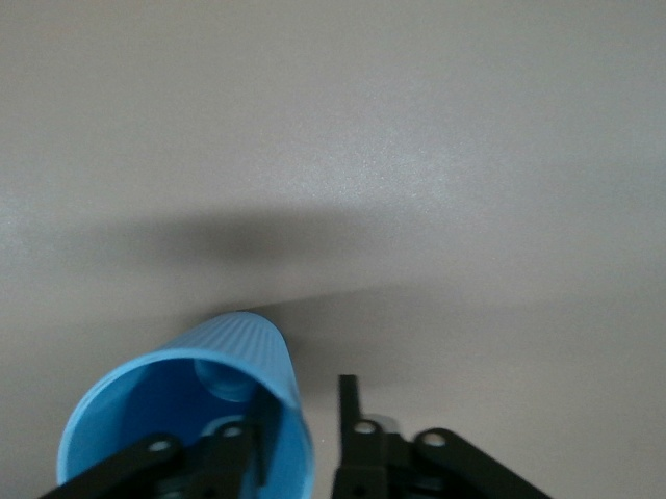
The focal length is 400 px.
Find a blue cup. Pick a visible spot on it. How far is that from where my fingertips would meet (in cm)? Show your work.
Where the fingertips would meet: pixel (309, 397), depth ≈ 16.4 cm
Blue cup: pixel (200, 382), depth ≈ 23.7 cm
Ahead = object depth − fingertip depth = 23.7 − 16.4 = 7.3 cm
Right of the fingertips ≈ -6.9 cm
Down from the fingertips ≈ 1.8 cm
Distance = √(ahead² + right² + down²) = √(7.3² + (-6.9)² + 1.8²) = 10.2 cm
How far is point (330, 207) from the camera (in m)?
0.230
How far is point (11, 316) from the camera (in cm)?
23.2
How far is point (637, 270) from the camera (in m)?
0.241
